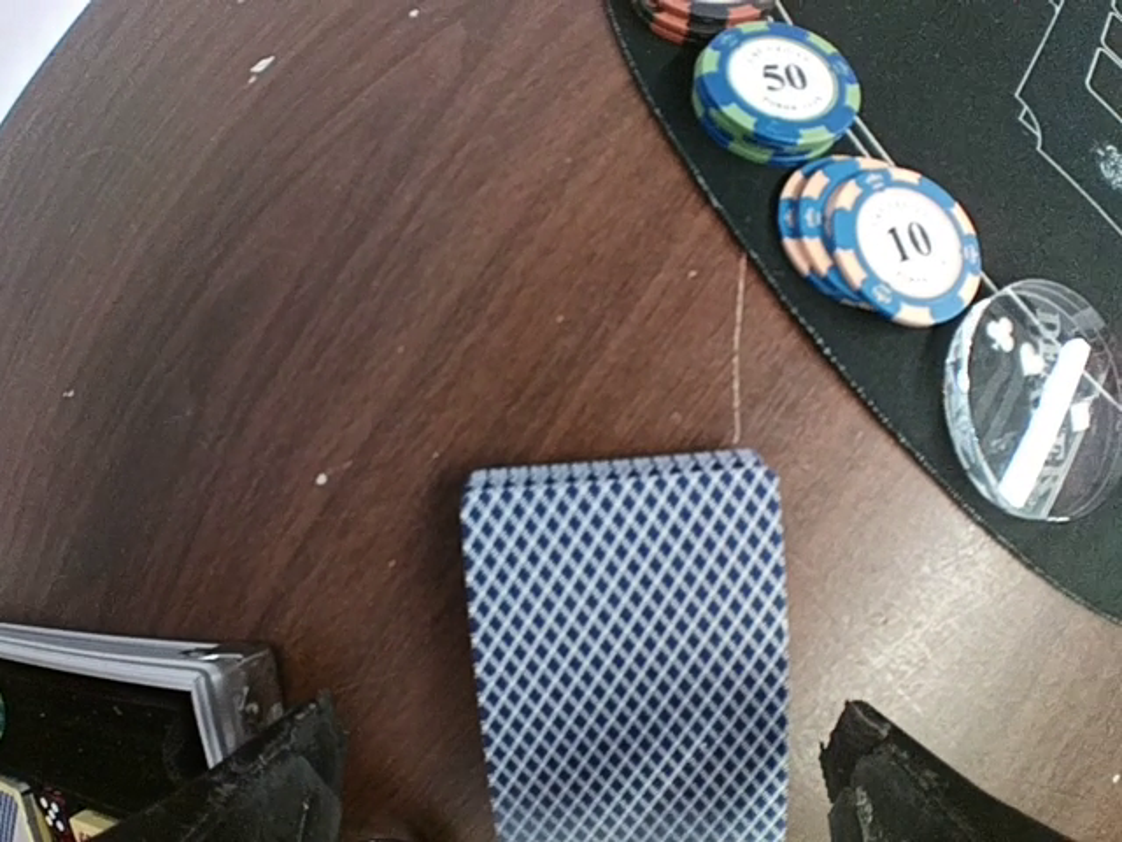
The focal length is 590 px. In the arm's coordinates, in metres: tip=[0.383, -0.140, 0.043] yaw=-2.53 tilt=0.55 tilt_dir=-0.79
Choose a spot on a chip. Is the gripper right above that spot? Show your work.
Chip: pixel (901, 241)
Going straight down, the gripper lands at: (590, 715)
Offset right in the image ≈ 0.072 m
Offset up in the image ≈ 0.101 m
Image right, in the arm's axes = (cos(yaw), sin(yaw)) = (cos(-2.53), sin(-2.53)) = (-0.819, -0.574)
Image up, in the arm's axes = (-sin(yaw), cos(yaw)) = (0.574, -0.819)
Move = offset right × image right + offset up × image up = 0.072 × (-0.819, -0.574) + 0.101 × (0.574, -0.819) = (-0.001, -0.124) m
Goal = tip + move = (0.383, -0.140) + (-0.001, -0.124) = (0.382, -0.264) m
Length of the move = √((-0.001)² + (-0.124)²) = 0.124 m
Lined up (within 0.02 m)? 0.124 ≥ 0.02, so no
